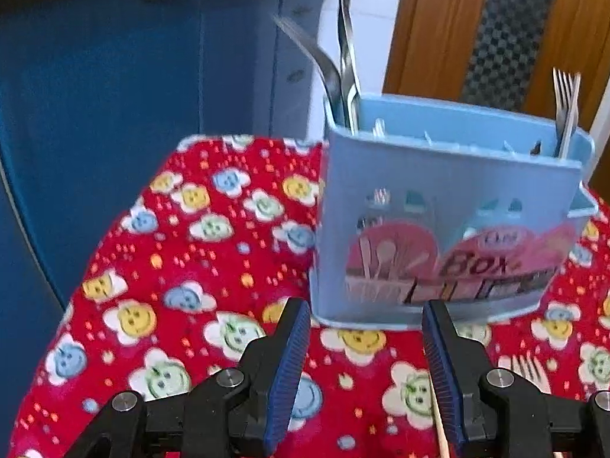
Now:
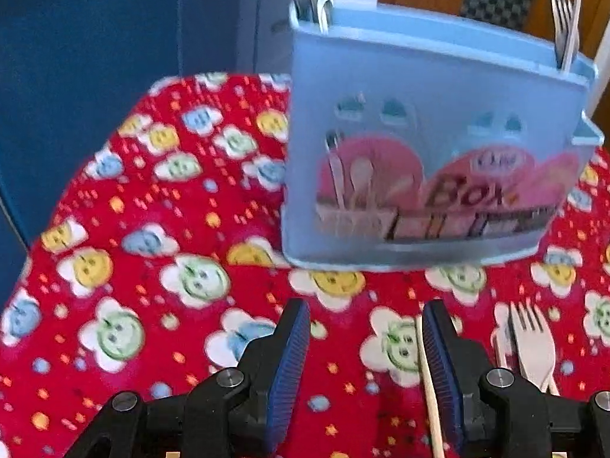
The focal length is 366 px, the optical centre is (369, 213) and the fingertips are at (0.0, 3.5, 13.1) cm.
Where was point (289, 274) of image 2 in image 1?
[320, 333]
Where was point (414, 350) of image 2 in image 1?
[428, 398]
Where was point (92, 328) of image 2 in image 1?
[140, 375]
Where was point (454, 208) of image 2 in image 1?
[464, 276]
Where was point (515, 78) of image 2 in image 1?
[517, 169]
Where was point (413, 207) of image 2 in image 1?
[429, 277]
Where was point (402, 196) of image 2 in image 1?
[419, 269]
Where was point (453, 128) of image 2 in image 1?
[464, 213]
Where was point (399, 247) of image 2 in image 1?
[415, 309]
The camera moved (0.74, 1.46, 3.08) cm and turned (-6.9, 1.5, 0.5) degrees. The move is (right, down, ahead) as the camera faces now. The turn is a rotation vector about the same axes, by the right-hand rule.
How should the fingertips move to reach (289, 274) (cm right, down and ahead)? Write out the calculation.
Match in image 1: (320, 333)
Lens distortion: small
Corrected for the turn = (320, 333) rotated by (6.9, -1.5, -0.5) degrees = (313, 287)
Parallax in x = 313 - 289 = 24 px
Pixels from centre = 313 - 369 = -56 px
Depth = (focal length × move right - pixels from centre × move ahead) / parallax = (366 × 0.74 - (-56) × 3.08) / 24 = (270.84 - (-172.48)) / 24 = 443.32 / 24 = 18.5 cm
Right of the camera = (x - centre x) × depth / focal length = (289 - 369) × 18.5 / 366 = -4.0 cm
Down from the camera = (y - centre y) × depth / focal length = (274 - 213) × 18.5 / 366 = 3.1 cm
Offset = (right, down, depth) - fingertips = (-4.0, 3.1, 18.5) - (0.0, 3.5, 13.1) = (-4.0, -0.4, 5.4) cm
Between the fingers? no
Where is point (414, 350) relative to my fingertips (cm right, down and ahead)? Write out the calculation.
Match in image 1: (428, 398)
Lens distortion: too large to triangulate
Depth by eye ≈ 17.3 cm
Right of the camera ≈ 2.3 cm
Down from the camera ≈ 6.8 cm
Offset = (right, down, depth) - fingertips = (2.3, 6.8, 17.3) - (0.0, 3.5, 13.1) = (2.3, 3.3, 4.2) cm
Between the fingers? no
